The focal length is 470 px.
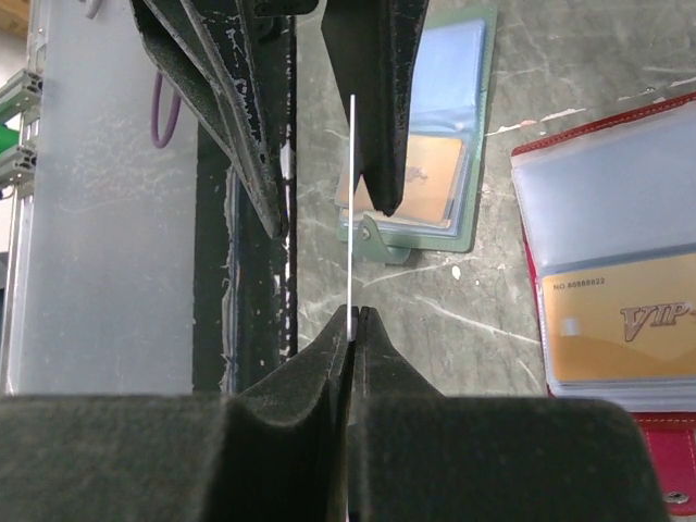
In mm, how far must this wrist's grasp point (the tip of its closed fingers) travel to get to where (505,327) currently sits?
152

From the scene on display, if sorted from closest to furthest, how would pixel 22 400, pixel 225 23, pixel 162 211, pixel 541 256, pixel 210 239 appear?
pixel 22 400
pixel 225 23
pixel 541 256
pixel 210 239
pixel 162 211

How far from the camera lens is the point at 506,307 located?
271mm

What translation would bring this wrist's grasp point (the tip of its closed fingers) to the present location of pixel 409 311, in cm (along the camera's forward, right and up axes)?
(16.0, 3.8, -1.5)

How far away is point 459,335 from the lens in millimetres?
287

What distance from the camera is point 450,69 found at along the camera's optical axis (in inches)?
11.80

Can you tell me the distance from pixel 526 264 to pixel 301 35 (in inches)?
10.91

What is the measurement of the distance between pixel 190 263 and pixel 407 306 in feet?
0.769

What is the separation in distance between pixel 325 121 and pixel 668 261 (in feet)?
0.849

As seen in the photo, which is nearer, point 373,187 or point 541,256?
point 373,187

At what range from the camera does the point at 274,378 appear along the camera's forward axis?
3.53 inches

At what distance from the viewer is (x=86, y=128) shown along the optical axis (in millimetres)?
621

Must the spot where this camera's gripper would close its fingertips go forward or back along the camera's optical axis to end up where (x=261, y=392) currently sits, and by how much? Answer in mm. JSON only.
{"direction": "back", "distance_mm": 67}

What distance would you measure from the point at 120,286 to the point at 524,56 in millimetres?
457

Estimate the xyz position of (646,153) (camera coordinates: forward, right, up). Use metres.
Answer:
(0.216, 0.143, 0.051)

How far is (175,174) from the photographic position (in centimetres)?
48.5

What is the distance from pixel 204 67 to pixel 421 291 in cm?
21.2

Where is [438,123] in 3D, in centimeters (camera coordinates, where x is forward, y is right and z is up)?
(30.2, 5.9, 8.9)

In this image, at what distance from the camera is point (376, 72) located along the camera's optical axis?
130mm

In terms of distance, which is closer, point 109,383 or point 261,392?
point 261,392

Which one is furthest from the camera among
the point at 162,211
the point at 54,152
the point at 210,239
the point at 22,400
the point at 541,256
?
the point at 54,152

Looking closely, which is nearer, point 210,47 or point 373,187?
point 210,47

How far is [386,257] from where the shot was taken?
0.305m

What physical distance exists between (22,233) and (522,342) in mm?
731

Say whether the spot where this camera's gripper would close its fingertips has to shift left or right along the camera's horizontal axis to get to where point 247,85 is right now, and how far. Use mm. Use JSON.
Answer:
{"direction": "left", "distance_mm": 28}

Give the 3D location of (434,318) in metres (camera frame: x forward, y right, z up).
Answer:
(0.298, 0.055, -0.036)

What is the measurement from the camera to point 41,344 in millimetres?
625
